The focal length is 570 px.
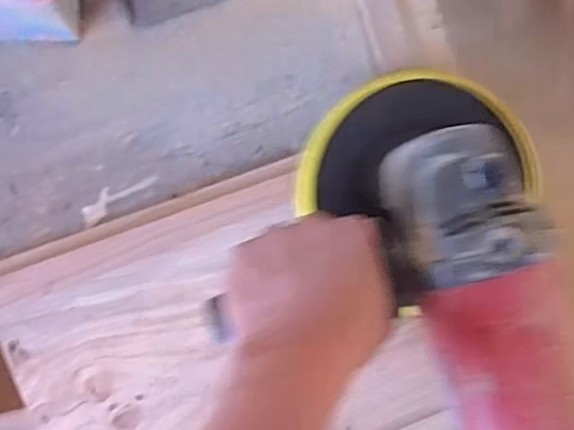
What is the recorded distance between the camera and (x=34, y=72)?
444 millimetres

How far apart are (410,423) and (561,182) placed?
0.913 metres

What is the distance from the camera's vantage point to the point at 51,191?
444mm

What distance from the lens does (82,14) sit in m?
0.446

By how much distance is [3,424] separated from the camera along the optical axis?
0.424 meters

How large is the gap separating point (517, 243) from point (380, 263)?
0.247 ft

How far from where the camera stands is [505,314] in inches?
12.91

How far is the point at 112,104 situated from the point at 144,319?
0.164 metres

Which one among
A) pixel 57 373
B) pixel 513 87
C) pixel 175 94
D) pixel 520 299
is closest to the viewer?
pixel 520 299

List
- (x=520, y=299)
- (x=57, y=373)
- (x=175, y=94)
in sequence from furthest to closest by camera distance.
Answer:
(x=175, y=94), (x=57, y=373), (x=520, y=299)

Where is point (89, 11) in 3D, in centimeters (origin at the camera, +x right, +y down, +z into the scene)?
(-14.5, -14.4, 44.6)

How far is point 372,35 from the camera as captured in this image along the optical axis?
1.556 feet

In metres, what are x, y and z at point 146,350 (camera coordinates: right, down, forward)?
(-0.108, 0.105, 0.423)

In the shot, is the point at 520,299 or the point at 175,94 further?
the point at 175,94

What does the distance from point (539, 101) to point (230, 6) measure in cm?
91.1

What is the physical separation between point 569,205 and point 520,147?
2.813 feet

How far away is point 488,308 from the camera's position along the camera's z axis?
0.330 metres

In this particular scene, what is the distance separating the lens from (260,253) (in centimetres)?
32.8

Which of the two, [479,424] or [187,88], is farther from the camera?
[187,88]

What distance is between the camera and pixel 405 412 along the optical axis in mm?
449

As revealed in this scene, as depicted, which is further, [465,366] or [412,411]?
[412,411]

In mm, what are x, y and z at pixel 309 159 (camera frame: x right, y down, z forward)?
(16, -38, 442)

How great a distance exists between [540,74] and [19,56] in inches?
40.29
